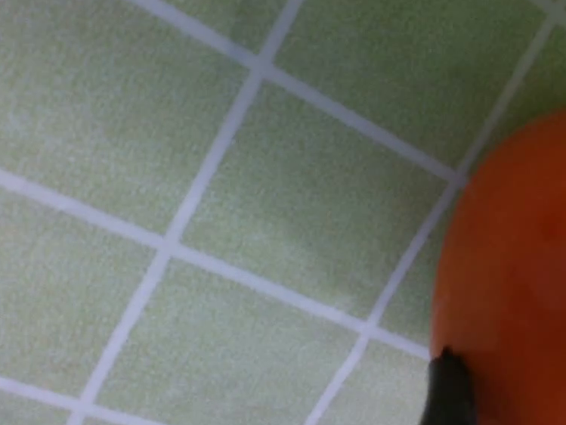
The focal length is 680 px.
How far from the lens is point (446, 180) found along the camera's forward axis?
0.14 metres

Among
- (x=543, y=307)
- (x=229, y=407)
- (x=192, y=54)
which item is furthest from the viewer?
(x=229, y=407)

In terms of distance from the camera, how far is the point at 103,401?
148mm

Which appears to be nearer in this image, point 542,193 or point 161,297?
point 542,193

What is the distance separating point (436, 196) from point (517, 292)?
48 millimetres

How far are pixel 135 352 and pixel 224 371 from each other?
1.9cm

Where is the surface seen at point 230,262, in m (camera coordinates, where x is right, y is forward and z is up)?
(-0.011, 0.143, -0.010)

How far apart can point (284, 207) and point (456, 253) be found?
3.9 cm

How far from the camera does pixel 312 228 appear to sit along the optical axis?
14.3 centimetres

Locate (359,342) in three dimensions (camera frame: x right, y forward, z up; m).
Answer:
(0.017, 0.154, -0.029)

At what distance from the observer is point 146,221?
137 mm

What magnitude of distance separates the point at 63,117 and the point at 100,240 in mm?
24

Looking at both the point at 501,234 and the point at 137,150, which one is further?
the point at 137,150

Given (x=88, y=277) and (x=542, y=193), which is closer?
(x=542, y=193)

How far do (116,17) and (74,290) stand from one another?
0.172 ft

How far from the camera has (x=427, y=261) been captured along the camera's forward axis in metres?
0.15

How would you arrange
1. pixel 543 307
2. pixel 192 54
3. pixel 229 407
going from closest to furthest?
pixel 543 307 < pixel 192 54 < pixel 229 407

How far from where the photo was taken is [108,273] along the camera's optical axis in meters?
0.14

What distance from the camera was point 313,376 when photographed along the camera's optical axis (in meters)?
0.15

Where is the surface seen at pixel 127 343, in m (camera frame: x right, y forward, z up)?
(-0.032, 0.145, -0.027)

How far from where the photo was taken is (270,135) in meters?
0.14

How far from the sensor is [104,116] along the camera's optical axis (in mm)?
130

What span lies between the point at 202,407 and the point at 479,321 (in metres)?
0.07
